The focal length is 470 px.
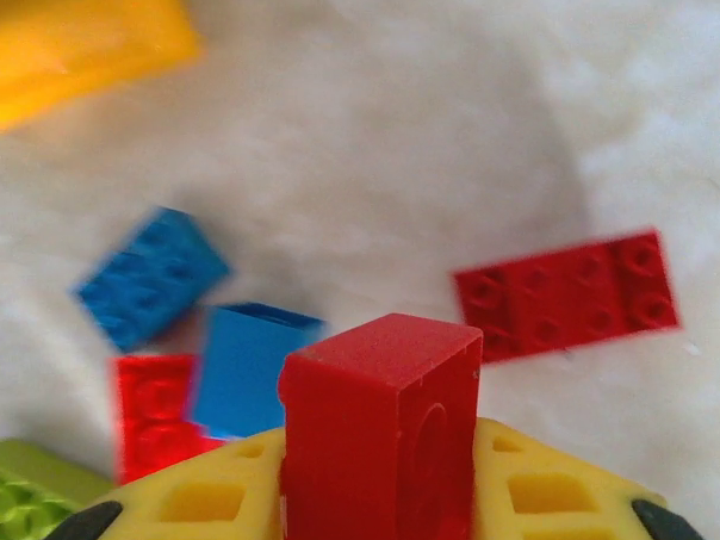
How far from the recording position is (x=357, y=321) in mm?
174

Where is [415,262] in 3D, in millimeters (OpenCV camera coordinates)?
(20, -3, 170)

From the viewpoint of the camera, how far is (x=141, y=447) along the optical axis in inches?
6.48

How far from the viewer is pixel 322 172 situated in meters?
0.18

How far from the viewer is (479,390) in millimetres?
166

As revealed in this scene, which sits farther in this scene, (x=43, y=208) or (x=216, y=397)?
(x=43, y=208)

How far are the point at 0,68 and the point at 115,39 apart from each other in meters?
0.04

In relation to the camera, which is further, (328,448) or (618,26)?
(618,26)

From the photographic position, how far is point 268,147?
180 mm

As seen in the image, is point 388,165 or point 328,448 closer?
point 328,448

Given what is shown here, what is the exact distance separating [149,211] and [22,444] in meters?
0.11

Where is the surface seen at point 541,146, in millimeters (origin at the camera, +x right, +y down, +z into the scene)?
(64, -43, 164)

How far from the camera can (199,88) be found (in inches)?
7.27

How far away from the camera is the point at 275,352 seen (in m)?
0.15

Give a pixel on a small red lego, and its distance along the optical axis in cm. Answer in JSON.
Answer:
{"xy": [380, 426], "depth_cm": 6.5}

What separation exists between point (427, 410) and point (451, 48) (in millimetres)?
143

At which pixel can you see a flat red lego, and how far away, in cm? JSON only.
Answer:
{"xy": [564, 297], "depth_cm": 14.2}

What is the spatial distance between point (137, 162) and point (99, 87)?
3.3cm

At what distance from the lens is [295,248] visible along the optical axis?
178mm
